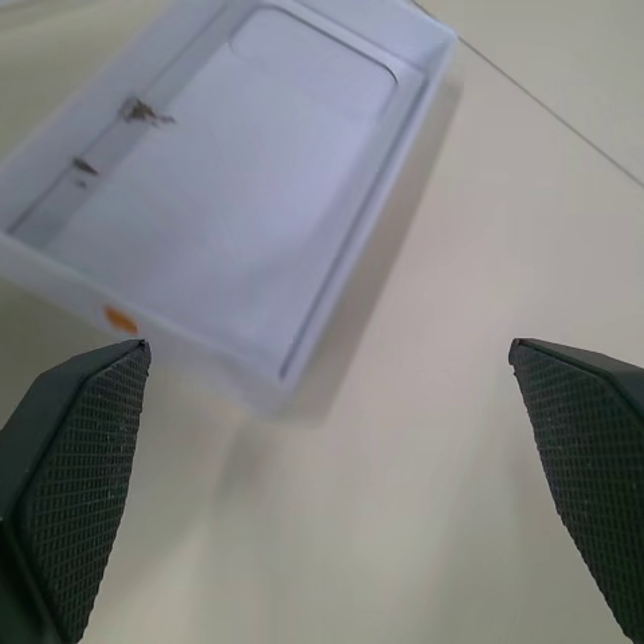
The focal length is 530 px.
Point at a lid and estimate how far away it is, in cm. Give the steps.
Position in the image: (224, 188)
Edge pixels: (94, 80), (403, 242)
Apparent size = √((403 - 94)² + (242 - 80)²) = 349 px
Physical size ≈ 12.6 cm
Depth = focal length · physical size / apparent size = 530 · 12.6 / 349 = 19.1 cm
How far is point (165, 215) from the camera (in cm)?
17.6
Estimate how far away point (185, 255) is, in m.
0.171
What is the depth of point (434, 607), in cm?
14.0
